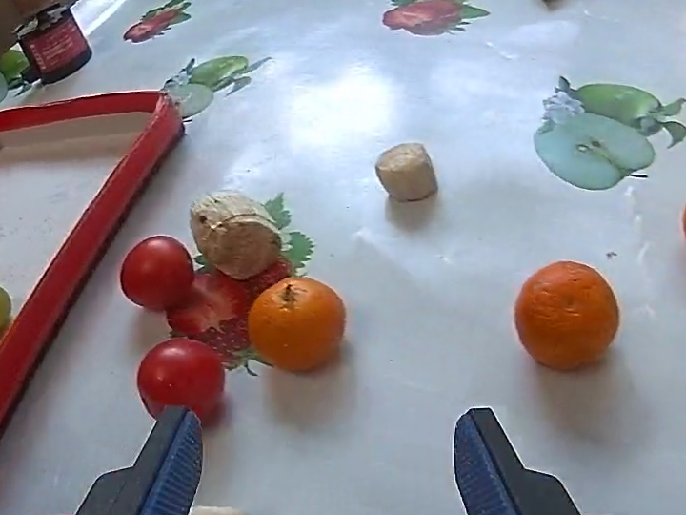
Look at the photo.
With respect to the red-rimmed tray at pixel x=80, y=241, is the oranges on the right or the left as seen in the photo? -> right
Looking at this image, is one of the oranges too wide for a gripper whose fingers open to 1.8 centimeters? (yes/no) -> Yes
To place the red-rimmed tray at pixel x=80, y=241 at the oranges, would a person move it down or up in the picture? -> down
